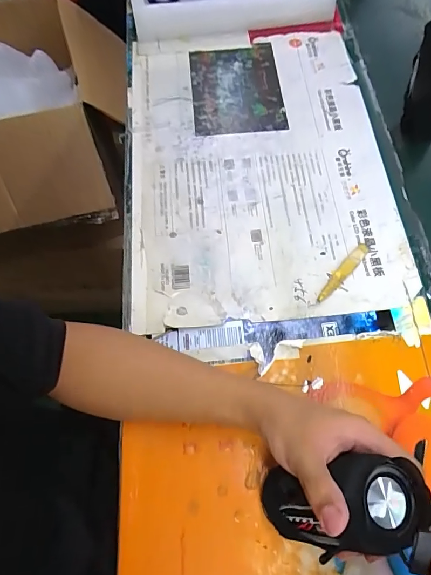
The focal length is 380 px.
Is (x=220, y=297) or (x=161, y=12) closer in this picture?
(x=220, y=297)

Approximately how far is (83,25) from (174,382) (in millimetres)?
909

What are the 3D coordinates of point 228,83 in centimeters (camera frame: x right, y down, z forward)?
(2.6, -33.2, 68.4)

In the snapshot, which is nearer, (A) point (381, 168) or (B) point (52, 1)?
(A) point (381, 168)

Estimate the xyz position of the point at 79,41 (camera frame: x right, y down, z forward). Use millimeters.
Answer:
(-300, -545, 979)

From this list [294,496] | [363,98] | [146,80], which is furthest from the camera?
[146,80]

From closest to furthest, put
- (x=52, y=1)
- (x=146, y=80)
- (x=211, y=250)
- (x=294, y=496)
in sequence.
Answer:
1. (x=294, y=496)
2. (x=211, y=250)
3. (x=146, y=80)
4. (x=52, y=1)

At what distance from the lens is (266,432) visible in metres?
0.32

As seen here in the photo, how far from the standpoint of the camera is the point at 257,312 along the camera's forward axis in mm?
471

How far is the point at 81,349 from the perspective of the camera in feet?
1.28

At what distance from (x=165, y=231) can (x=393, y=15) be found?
0.70 m

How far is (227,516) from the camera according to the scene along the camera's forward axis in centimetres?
36.1

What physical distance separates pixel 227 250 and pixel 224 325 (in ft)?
0.36

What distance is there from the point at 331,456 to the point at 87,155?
72.4cm

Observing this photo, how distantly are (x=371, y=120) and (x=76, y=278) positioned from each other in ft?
2.71

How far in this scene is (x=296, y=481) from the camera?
0.945 feet

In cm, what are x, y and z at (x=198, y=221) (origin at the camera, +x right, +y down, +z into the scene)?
(-2.1, -8.6, 54.5)

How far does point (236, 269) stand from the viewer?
505mm

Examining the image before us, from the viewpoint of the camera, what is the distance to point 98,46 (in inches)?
38.46

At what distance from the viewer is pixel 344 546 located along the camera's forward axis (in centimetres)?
25.5

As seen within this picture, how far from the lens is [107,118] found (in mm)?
774

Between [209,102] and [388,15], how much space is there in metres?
0.47
